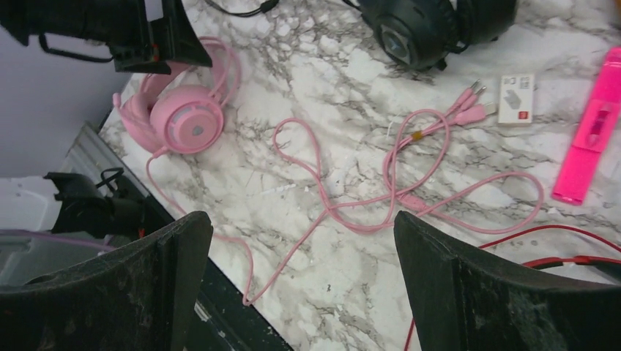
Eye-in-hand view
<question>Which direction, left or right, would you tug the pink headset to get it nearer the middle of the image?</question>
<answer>right</answer>
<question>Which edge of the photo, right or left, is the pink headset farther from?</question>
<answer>right</answer>
